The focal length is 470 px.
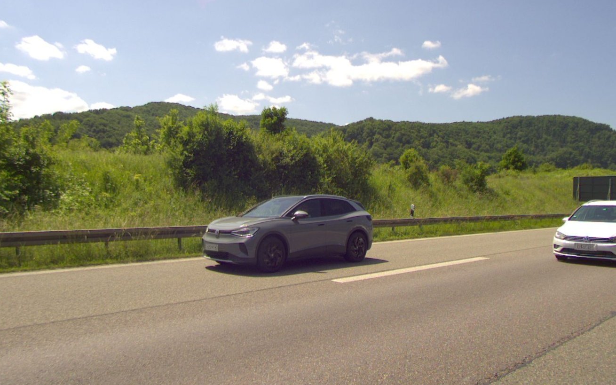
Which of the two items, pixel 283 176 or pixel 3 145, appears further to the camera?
pixel 283 176

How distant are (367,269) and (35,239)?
7314mm

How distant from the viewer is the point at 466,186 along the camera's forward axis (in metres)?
34.6

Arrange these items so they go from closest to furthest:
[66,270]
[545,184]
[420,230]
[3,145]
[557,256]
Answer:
1. [66,270]
2. [557,256]
3. [3,145]
4. [420,230]
5. [545,184]

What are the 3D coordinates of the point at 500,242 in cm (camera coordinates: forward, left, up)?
(1714, -673, -170)

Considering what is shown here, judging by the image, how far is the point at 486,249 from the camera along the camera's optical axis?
572 inches

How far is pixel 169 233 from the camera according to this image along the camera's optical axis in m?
12.1

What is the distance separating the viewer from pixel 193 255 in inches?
473

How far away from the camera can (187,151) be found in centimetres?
1990

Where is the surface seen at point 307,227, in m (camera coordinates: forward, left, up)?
(10.30, 0.03, -0.73)

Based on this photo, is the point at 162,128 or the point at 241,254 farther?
the point at 162,128

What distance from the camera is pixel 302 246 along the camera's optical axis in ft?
33.5

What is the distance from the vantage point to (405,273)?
32.2 feet

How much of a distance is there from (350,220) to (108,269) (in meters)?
5.61

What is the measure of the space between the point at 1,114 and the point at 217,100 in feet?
28.5

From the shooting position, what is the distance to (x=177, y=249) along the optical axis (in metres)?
12.2

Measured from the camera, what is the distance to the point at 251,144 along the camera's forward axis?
2142 centimetres

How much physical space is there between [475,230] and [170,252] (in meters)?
16.2

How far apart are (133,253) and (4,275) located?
305cm

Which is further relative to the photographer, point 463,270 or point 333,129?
point 333,129

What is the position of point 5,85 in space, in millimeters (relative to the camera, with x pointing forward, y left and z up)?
(15070, 10297, 3512)

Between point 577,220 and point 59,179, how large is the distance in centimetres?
1704

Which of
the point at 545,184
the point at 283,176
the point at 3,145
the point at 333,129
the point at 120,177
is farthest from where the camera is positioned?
the point at 545,184
